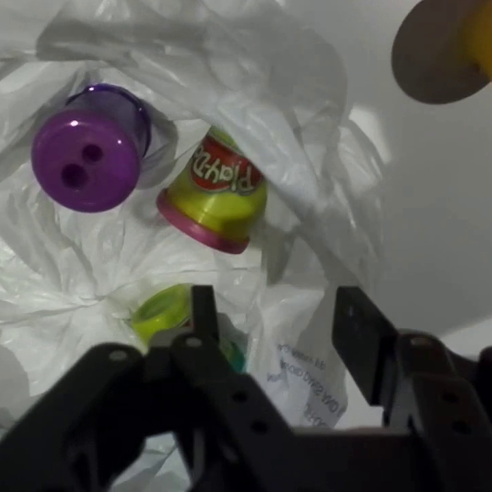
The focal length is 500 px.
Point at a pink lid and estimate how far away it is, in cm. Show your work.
Position in the image: (200, 229)
Edge pixels: (157, 200), (242, 252)
Apparent size = sqrt((242 - 157)^2 + (252 - 200)^2) = 100 px
Physical size: about 4.8 cm
Depth = focal length * physical size / apparent size = 500 * 4.8 / 100 = 24.0 cm
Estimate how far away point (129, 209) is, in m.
0.274
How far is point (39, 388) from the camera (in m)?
0.339
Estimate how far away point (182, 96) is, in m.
0.193
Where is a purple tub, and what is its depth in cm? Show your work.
Position in the image: (95, 171)
Edge pixels: (37, 130), (141, 163)
Apparent size = sqrt((141 - 37)^2 + (163 - 130)^2) = 109 px
Physical size: about 4.3 cm
Depth = focal length * physical size / apparent size = 500 * 4.3 / 109 = 19.7 cm
